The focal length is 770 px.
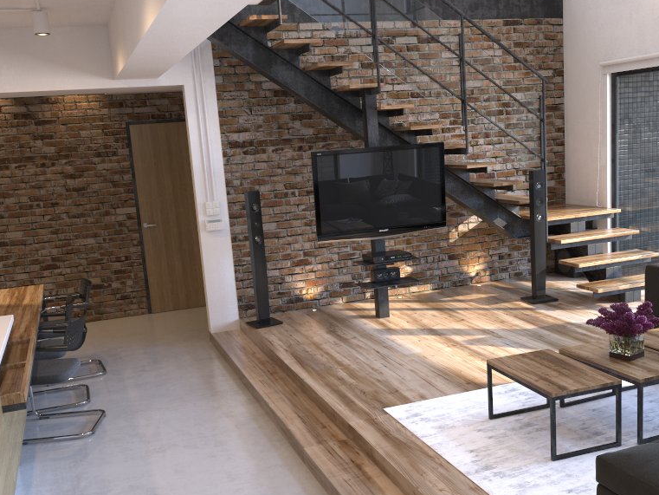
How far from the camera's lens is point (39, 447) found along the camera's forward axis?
16.3 ft

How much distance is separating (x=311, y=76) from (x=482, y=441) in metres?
3.81

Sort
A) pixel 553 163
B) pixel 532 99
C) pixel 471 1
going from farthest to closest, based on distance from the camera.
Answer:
pixel 553 163, pixel 471 1, pixel 532 99

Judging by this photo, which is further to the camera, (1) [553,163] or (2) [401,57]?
(1) [553,163]

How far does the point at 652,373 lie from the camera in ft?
12.4

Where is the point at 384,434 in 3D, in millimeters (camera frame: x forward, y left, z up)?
(4188, -301, -1034)

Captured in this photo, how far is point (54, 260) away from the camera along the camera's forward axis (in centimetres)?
838

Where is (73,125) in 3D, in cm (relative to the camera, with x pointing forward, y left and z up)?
(829, 270, 128)

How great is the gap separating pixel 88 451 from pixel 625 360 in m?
3.27

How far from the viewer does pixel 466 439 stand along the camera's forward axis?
401 centimetres

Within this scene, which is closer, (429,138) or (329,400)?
(329,400)

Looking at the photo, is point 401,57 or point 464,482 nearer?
point 464,482

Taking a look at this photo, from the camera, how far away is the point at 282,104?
23.6 feet

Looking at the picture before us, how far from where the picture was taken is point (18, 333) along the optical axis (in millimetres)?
4906

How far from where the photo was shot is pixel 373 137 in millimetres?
6642

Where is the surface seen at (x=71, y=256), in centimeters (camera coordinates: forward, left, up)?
(843, 279, -10)

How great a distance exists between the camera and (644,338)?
14.4ft

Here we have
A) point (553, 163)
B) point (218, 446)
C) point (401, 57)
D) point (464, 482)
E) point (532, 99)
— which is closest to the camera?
point (464, 482)

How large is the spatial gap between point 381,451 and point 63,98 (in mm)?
5851

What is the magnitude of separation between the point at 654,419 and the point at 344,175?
3.26 m

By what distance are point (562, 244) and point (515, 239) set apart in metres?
1.10

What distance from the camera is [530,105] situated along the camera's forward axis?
691 cm

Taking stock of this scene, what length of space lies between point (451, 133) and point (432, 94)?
1.22 m
